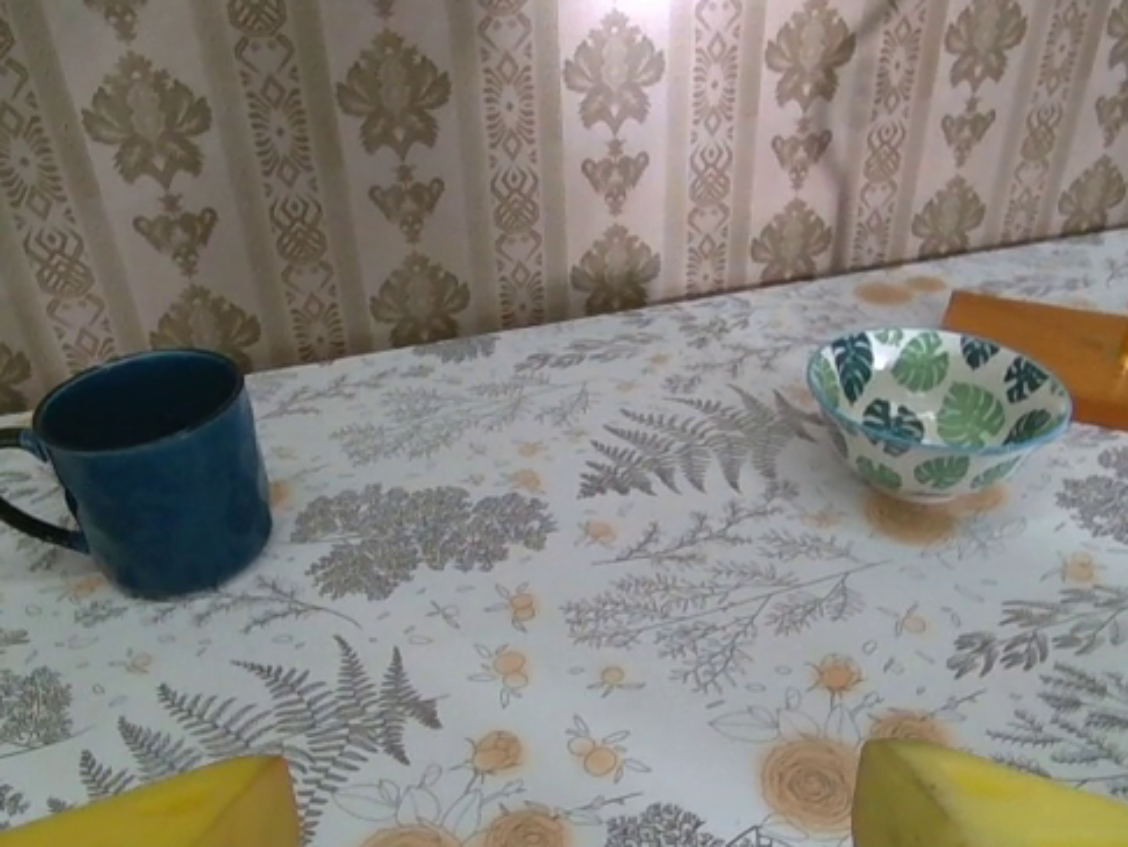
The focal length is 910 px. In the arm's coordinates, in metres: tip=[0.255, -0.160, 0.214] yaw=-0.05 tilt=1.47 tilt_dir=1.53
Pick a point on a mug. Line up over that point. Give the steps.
Mug: at (154, 471)
Going straight down, the gripper lands: below the image
Gap right in the image ≈ -0.172 m
Gap up in the image ≈ 0.250 m
Image right, in the arm's axes = (cos(yaw), sin(yaw)) = (cos(-0.05), sin(-0.05)) = (0.999, -0.050)
Image up, in the arm's axes = (-sin(yaw), cos(yaw)) = (0.050, 0.999)
Move = gap right × image right + gap up × image up = -0.172 × (0.999, -0.050) + 0.250 × (0.050, 0.999) = (-0.159, 0.258) m
New position = tip + move = (0.255, -0.160) + (-0.159, 0.258) = (0.096, 0.098) m
Length of the move = √((-0.159)² + 0.258²) = 0.303 m
Already lined up (within 0.02 m)? 0.303 ≥ 0.02, so no
